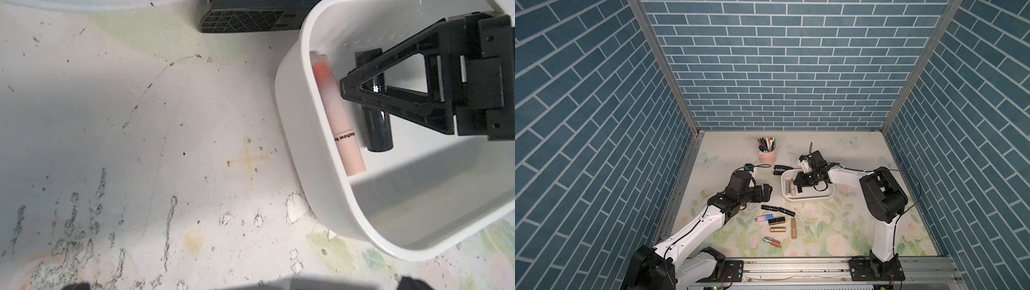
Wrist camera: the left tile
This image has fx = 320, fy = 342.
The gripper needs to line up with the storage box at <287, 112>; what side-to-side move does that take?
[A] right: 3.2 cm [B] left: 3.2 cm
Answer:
A
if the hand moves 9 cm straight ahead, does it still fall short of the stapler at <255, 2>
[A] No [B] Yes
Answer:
B
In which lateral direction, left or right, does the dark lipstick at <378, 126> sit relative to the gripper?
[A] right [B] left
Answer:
A
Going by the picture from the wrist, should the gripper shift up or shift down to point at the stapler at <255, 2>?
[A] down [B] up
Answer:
B
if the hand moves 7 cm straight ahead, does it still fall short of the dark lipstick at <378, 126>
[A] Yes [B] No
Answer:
A
